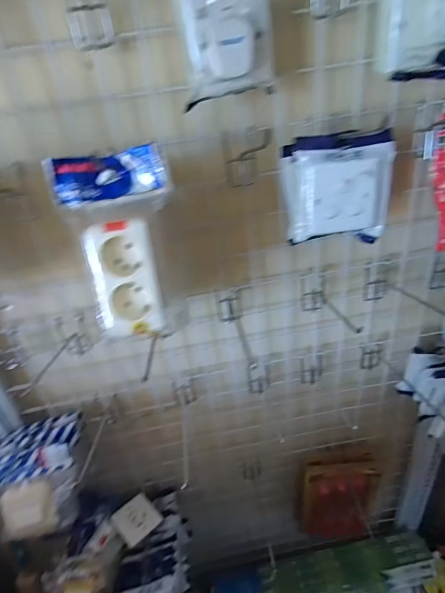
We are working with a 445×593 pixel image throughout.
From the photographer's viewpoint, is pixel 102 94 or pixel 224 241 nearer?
pixel 102 94

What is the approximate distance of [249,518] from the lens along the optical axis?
3.441ft

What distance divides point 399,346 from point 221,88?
0.596 metres

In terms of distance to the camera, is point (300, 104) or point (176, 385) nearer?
point (300, 104)

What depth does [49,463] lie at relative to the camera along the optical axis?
58.3 cm

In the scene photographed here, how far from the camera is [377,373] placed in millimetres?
740

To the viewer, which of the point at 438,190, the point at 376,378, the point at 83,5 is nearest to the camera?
the point at 83,5

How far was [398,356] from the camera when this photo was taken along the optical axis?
2.402 ft

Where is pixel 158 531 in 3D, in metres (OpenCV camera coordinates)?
(-0.140, 0.517, 0.776)

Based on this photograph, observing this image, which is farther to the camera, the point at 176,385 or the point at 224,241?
the point at 176,385

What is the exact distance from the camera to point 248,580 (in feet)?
3.361

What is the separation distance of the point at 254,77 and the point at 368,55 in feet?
0.574

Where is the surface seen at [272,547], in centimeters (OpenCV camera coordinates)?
(15.1, 75.1, 105.5)

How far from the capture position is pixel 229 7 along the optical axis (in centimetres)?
35.7

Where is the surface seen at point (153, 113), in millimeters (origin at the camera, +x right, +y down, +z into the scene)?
(-87, -233, 448)

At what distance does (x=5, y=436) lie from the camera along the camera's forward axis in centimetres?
63.7

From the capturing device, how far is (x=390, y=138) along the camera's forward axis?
41.8cm

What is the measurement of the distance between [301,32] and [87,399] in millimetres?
683

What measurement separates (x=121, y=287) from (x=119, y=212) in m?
0.071

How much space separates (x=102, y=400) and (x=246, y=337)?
30.5 centimetres

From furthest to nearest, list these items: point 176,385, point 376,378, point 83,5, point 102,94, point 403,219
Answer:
point 376,378
point 176,385
point 403,219
point 102,94
point 83,5

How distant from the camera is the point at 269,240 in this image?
1.858 ft

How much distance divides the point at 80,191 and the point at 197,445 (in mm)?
667
